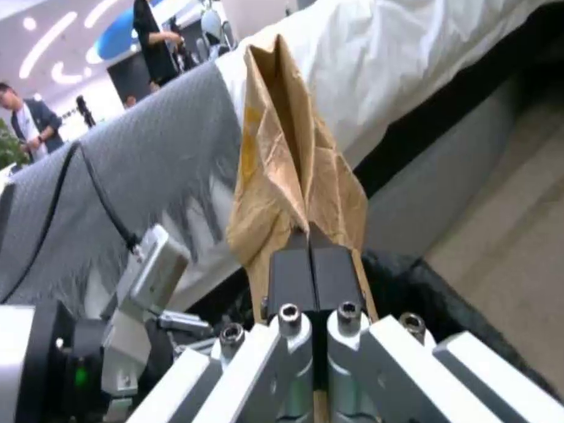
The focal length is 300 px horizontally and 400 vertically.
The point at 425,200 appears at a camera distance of 78.9 cm.
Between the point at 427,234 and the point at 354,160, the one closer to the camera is the point at 354,160.
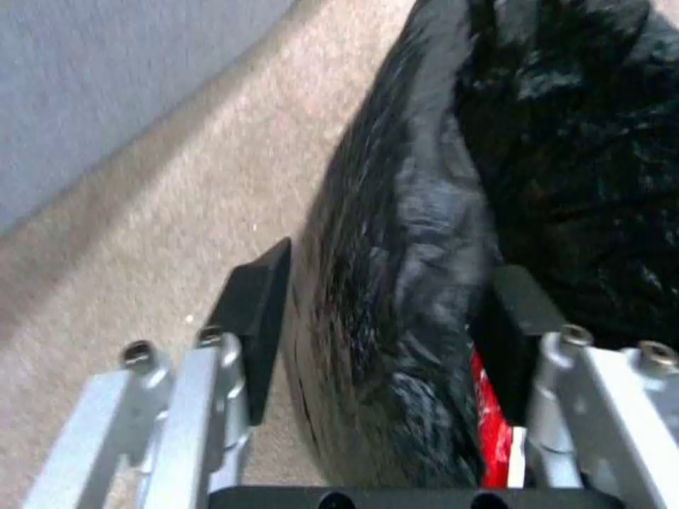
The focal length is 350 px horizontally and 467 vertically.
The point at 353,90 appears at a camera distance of 46.1 cm.
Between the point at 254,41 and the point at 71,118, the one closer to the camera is the point at 71,118.
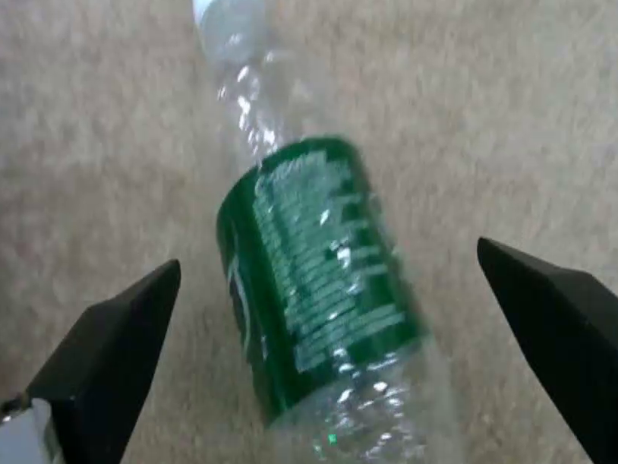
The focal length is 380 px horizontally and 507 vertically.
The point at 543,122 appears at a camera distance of 19.4 cm.
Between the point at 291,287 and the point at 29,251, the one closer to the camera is the point at 291,287.
